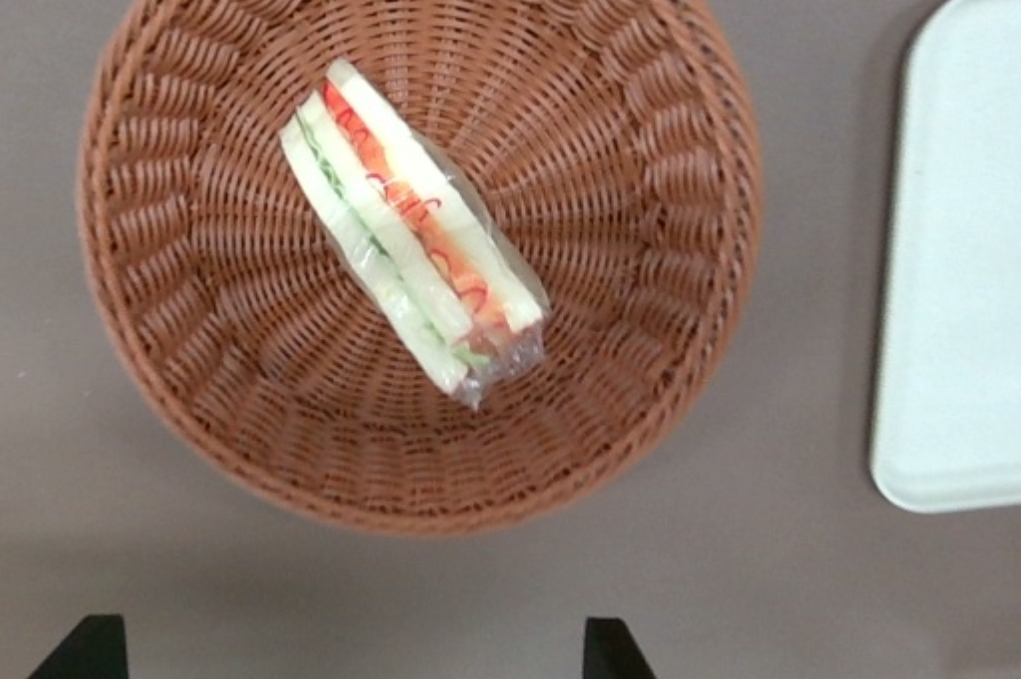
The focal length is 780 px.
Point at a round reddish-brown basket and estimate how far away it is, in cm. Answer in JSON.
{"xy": [174, 390], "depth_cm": 36.7}
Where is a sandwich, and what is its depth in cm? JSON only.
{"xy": [408, 234], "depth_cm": 28.7}
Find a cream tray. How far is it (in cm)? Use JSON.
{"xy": [976, 252], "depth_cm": 38.1}
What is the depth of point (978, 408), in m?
0.412
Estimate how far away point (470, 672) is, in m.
0.488
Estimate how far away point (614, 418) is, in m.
0.372
